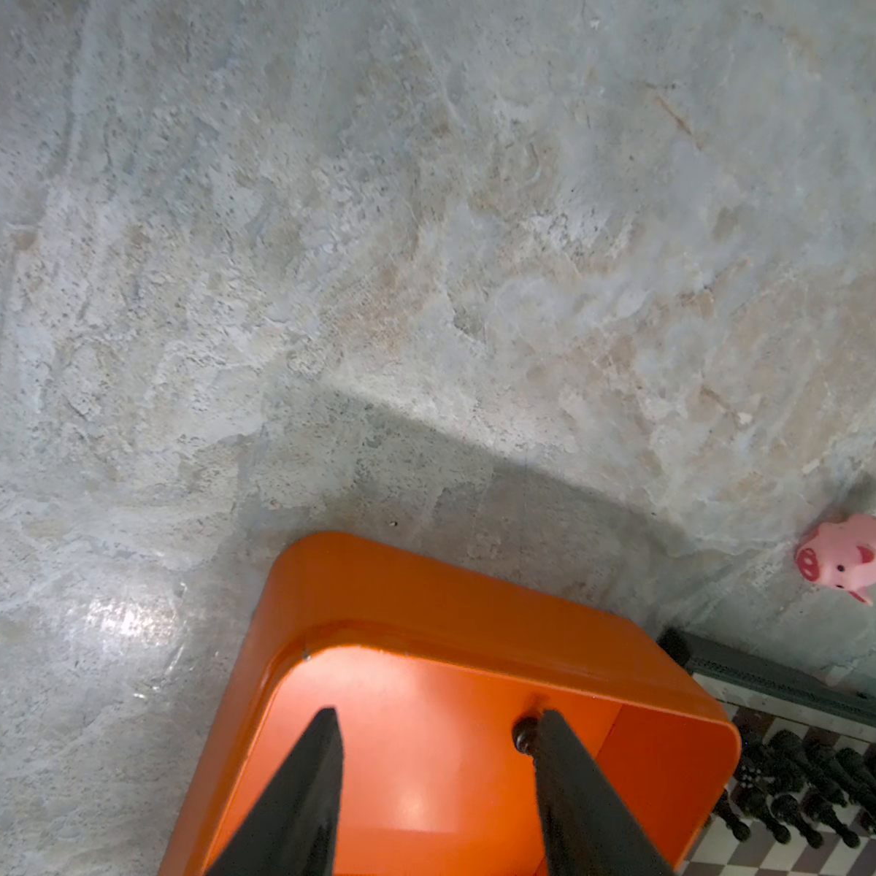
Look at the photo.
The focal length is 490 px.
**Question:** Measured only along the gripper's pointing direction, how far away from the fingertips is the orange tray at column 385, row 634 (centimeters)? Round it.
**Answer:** 4 cm

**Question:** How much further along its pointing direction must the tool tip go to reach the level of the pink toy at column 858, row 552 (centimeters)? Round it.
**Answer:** 13 cm

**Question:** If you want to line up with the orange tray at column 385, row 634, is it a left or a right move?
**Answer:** left

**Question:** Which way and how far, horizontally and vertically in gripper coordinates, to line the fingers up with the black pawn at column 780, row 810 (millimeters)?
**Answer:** right: 196 mm, down: 208 mm

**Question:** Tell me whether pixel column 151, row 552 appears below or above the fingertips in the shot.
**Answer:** above

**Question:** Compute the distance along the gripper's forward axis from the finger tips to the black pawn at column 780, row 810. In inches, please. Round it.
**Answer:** 4 in

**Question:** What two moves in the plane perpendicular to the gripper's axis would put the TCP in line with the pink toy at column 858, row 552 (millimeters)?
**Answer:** right: 203 mm, down: 58 mm

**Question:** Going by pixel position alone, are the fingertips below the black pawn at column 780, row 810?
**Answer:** no

